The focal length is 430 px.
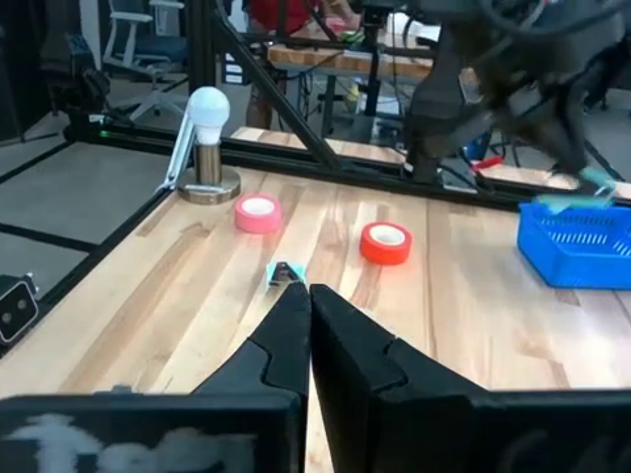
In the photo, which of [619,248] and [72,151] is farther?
[72,151]

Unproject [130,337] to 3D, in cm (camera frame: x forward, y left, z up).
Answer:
(39.1, 17.5, -9.5)

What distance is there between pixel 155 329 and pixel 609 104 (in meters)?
5.028

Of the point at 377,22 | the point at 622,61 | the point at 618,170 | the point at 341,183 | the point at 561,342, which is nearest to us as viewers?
the point at 561,342

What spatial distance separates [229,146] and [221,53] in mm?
157

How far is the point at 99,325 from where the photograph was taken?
39.8cm

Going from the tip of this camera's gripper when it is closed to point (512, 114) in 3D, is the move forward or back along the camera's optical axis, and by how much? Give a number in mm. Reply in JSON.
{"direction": "forward", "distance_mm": 240}

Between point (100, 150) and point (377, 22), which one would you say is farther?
point (100, 150)

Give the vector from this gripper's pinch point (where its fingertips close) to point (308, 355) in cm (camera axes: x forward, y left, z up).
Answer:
(-3.8, 0.2, -0.2)

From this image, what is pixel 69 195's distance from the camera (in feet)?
7.217

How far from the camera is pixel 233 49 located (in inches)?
24.38

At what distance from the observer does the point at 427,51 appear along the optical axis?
1587 millimetres

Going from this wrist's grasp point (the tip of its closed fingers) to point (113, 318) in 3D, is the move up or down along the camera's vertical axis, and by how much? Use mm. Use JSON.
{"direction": "down", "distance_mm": 63}

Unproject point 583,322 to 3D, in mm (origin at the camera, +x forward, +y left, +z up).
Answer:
(478, -281, -91)

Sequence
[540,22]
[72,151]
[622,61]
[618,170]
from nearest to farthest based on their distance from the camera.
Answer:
[540,22] → [72,151] → [618,170] → [622,61]

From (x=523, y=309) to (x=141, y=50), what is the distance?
3081 mm

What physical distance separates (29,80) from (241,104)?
1.856 m

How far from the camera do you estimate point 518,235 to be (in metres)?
0.587

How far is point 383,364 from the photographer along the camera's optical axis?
68 mm

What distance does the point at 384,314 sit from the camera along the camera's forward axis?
1.497 feet

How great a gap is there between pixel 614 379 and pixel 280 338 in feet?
1.495

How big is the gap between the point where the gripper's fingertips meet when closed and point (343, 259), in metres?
0.422

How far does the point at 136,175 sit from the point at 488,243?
2289 mm

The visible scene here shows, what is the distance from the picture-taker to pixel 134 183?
7.767 feet

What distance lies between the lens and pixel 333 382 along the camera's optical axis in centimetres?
8.5

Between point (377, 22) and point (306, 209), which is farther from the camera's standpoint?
point (377, 22)

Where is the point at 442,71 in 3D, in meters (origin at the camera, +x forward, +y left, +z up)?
(0.601, -0.172, 0.226)
